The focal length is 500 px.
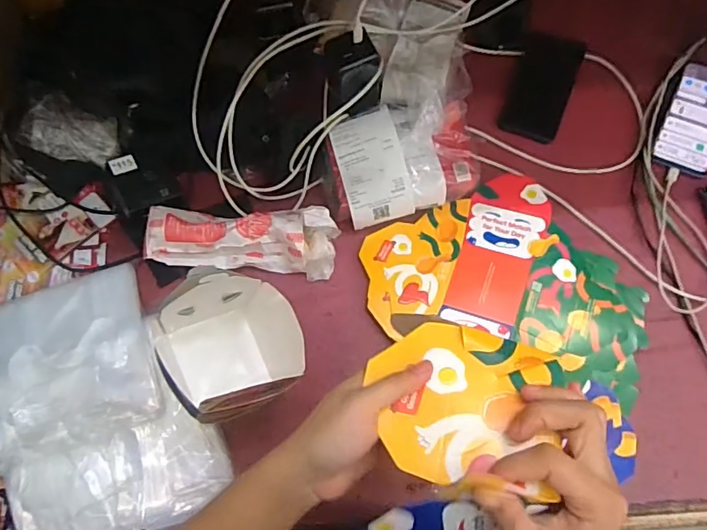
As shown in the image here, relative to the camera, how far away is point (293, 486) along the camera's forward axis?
295 millimetres

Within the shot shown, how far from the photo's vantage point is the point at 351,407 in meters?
0.289

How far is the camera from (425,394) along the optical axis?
309mm

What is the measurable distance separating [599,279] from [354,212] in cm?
30.9

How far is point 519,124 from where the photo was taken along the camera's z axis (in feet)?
2.408

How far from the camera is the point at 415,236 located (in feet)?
2.155

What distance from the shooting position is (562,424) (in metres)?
0.279

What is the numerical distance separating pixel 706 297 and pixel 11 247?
0.894 m

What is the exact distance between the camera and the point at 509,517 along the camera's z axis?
0.835ft

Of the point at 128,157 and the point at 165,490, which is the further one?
the point at 128,157

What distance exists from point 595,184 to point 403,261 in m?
0.281

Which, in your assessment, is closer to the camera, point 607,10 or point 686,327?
point 686,327

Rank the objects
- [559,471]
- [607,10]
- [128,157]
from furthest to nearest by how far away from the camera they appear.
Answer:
[607,10]
[128,157]
[559,471]

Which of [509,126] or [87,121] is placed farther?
[509,126]

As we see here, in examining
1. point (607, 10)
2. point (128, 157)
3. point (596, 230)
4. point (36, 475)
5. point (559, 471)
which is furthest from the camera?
point (607, 10)

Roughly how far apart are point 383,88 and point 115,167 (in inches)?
14.15

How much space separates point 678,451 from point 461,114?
474 mm

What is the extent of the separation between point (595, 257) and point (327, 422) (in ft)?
1.615

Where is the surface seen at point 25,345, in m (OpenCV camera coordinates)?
(-0.407, 0.100, 0.568)

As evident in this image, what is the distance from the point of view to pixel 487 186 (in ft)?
2.223

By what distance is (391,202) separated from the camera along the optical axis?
2.078 ft

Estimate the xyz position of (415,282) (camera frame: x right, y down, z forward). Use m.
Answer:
(0.073, 0.025, 0.631)

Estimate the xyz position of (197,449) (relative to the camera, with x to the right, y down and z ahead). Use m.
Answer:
(-0.185, 0.217, 0.553)
